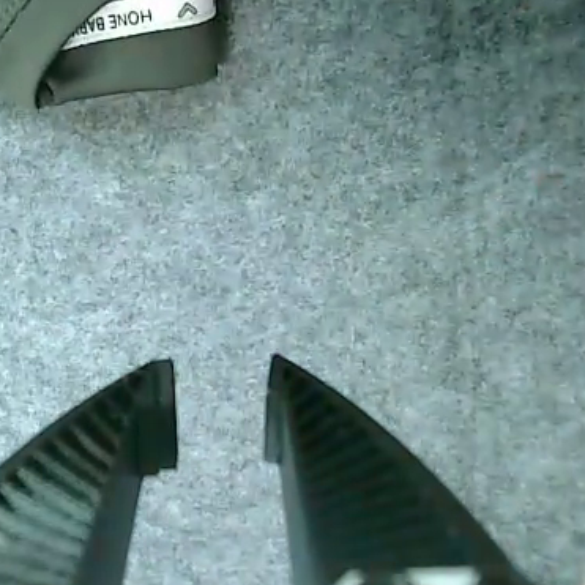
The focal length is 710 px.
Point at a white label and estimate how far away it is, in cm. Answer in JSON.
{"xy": [172, 10], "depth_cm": 19.2}
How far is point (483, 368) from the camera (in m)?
0.22
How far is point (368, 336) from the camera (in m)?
0.23
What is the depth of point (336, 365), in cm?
23.2
